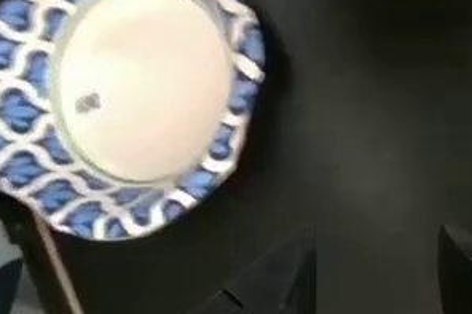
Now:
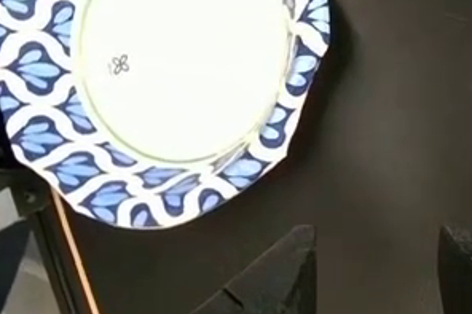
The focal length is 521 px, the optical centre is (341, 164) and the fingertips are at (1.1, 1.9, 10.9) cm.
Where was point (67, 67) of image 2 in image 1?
[44, 108]
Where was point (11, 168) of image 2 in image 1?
out of view
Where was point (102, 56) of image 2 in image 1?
[75, 96]
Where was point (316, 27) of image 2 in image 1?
[250, 57]
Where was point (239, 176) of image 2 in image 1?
[195, 186]
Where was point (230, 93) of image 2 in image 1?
[186, 118]
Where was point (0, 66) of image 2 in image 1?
out of view
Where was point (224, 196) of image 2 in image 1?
[184, 205]
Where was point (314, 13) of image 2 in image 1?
[248, 45]
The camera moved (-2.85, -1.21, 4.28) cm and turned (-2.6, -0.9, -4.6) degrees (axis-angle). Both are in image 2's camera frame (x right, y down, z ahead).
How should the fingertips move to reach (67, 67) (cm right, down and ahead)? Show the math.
Match in image 1: (44, 108)
Lens distortion: small
With the camera's turn undone = (44, 108) rotated by (2.6, 0.9, 4.6) degrees = (59, 61)
Disparity in x = 59 - 67 = -8 px, too small to triangulate
Depth by eye ≈ 29.4 cm
Right of the camera = (x - centre x) · depth / focal length = (67 - 341) · 29.4 / 521 = -15.5 cm
Down from the camera = (y - centre y) · depth / focal length = (67 - 164) · 29.4 / 521 = -5.5 cm
From the fingertips = (right, down, depth) - fingertips = (-15.5, -5.5, 29.4) - (1.1, 1.9, 10.9) = (-16.6, -7.4, 18.5) cm
Is that point where the fingertips would close? no
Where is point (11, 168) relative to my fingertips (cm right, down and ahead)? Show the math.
Match in image 1: out of view, so can't triangulate
Depth by eye ≈ 28.8 cm
Right of the camera ≈ -18.4 cm
Down from the camera ≈ 0.2 cm
From the fingertips = (right, down, depth) - fingertips = (-18.4, 0.2, 28.8) - (1.1, 1.9, 10.9) = (-19.5, -1.7, 17.9) cm
Is that point where the fingertips would close? no
